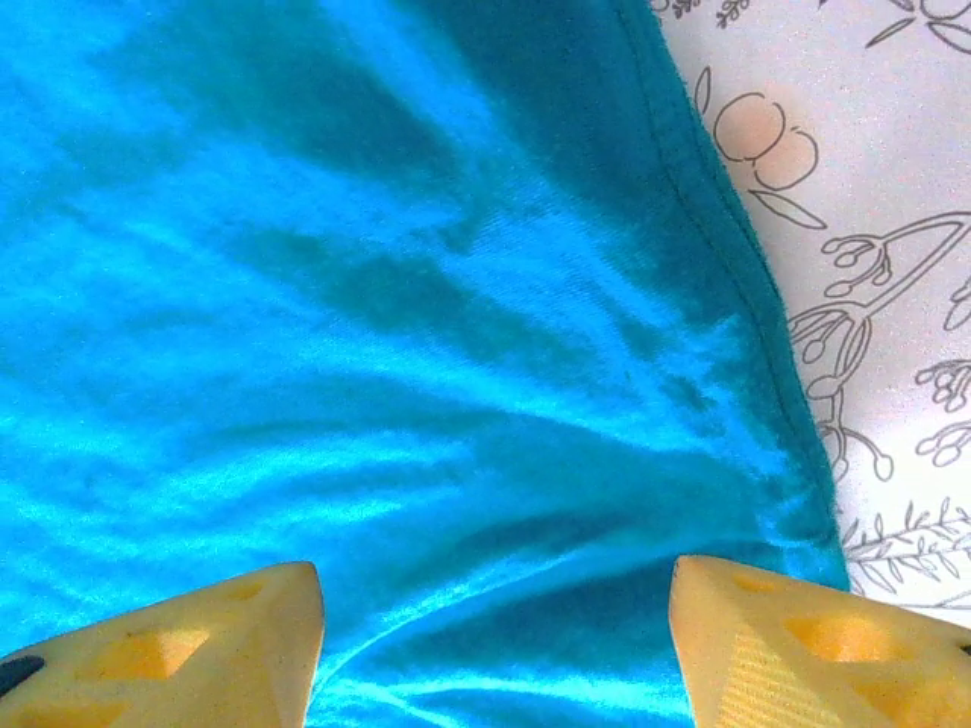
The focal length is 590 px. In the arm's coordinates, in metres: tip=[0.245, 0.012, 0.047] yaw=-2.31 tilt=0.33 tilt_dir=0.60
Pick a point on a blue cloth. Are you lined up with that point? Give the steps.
Blue cloth: pixel (389, 294)
Where the gripper would land: (551, 466)
Gap right in the image ≈ -0.034 m
Gap up in the image ≈ 0.036 m
Image right, in the arm's axes = (cos(yaw), sin(yaw)) = (cos(-2.31), sin(-2.31)) = (-0.674, -0.739)
Image up, in the arm's axes = (-sin(yaw), cos(yaw)) = (0.739, -0.674)
Move = gap right × image right + gap up × image up = -0.034 × (-0.674, -0.739) + 0.036 × (0.739, -0.674) = (0.050, 0.001) m
Goal = tip + move = (0.245, 0.012) + (0.050, 0.001) = (0.295, 0.013) m
Distance to move = √(0.050² + 0.001²) = 0.050 m
Lined up (within 0.02 m)? 0.050 ≥ 0.02, so no
